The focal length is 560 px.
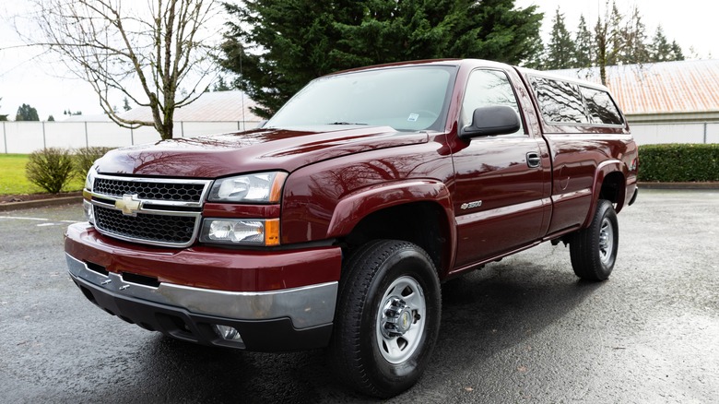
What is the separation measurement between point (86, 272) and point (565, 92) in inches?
164

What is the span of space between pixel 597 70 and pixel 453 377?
3074cm

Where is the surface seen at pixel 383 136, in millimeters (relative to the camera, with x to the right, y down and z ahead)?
(132, -365, 3129)

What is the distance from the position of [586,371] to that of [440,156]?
1.58 metres

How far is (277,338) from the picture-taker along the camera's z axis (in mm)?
2559

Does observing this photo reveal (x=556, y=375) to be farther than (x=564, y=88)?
No

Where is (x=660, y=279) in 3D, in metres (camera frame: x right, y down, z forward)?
(2.98, 0.76, 5.52)

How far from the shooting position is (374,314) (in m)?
2.82

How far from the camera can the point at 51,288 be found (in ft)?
17.6

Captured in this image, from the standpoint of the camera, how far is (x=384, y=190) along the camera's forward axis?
2.91 meters

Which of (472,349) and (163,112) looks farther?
(163,112)

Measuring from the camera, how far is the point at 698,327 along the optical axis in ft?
13.5

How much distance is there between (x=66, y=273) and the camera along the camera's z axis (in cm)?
592

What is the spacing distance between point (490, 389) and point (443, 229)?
37.7 inches

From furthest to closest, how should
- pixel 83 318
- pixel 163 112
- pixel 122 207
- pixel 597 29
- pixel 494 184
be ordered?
pixel 597 29 → pixel 163 112 → pixel 83 318 → pixel 494 184 → pixel 122 207

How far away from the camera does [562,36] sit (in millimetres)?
71125

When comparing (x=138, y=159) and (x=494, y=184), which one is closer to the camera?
(x=138, y=159)

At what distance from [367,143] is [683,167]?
667 inches

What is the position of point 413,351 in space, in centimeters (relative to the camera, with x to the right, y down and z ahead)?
(31, 86, 319)

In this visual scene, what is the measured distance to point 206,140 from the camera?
3176 mm

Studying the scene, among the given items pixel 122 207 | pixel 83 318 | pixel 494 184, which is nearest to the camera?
pixel 122 207

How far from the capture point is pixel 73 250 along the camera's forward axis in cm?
321

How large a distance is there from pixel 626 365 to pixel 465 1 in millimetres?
13943
